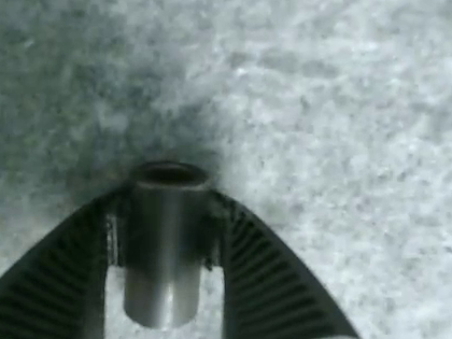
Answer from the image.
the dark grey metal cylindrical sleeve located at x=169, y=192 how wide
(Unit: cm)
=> 1.7 centimeters
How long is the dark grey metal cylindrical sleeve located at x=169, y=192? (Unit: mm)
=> 35 millimeters
